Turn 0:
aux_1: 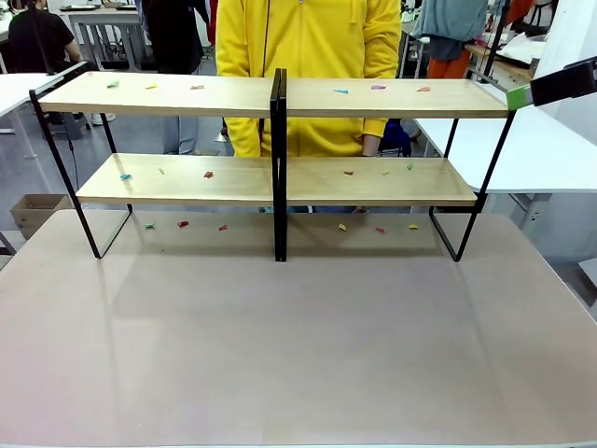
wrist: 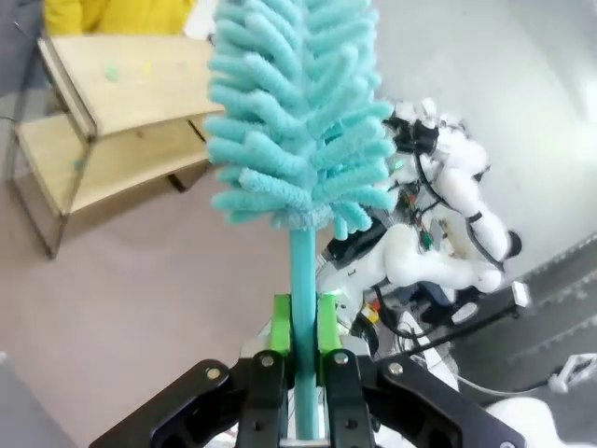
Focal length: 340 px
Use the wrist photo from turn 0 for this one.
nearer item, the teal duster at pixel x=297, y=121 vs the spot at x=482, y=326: teal duster at pixel x=297, y=121
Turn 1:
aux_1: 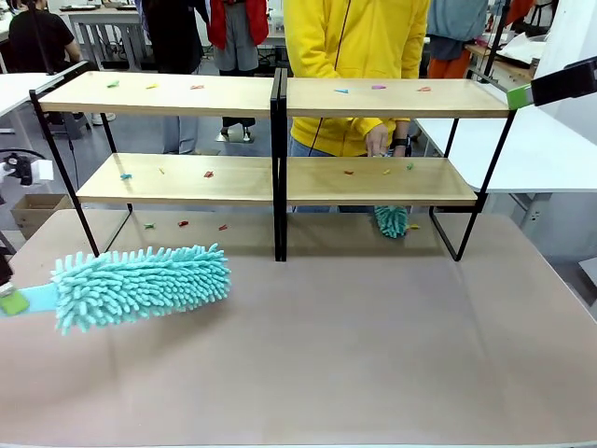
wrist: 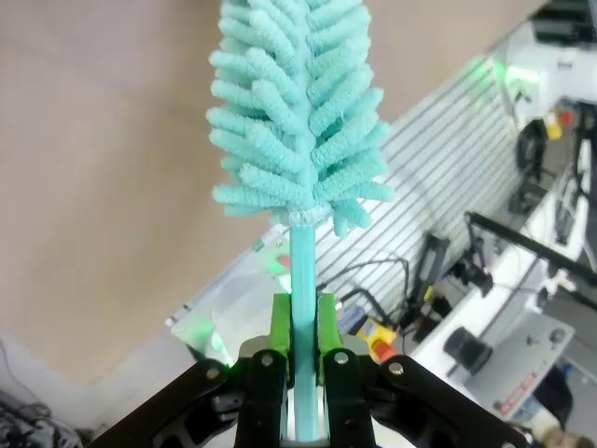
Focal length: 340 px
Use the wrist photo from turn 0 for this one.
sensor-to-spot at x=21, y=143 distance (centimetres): 41.9
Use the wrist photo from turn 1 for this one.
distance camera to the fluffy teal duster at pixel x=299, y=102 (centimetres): 11.4
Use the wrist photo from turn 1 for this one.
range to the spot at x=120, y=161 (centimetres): 27.4
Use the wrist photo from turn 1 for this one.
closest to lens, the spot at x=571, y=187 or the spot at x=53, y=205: spot at x=53, y=205
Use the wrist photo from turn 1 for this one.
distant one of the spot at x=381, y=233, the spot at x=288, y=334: spot at x=381, y=233
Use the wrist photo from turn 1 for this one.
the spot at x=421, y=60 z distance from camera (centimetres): 37.1
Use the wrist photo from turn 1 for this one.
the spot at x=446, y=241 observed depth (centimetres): 70.2
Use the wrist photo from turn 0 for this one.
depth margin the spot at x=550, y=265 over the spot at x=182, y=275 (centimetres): 252.2
